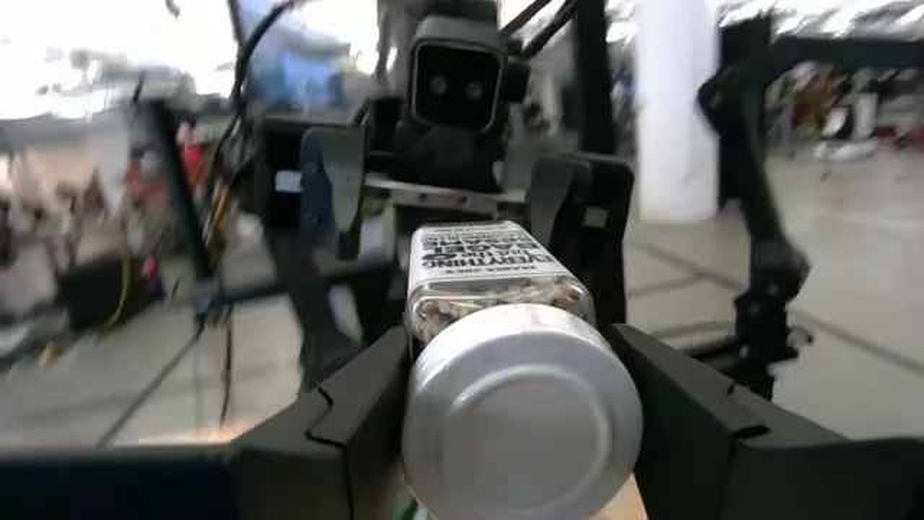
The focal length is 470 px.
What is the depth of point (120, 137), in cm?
409.8
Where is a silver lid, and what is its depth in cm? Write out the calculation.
Location: (521, 419)
Endpoints: (406, 411), (641, 411)
Apparent size = 641 - 406 = 235 px
Physical size ≈ 4.2 cm
Distance = focal length · physical size / apparent size = 470 · 4.2 / 235 = 8.4 cm
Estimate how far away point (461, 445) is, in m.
0.080
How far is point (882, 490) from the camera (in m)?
0.042
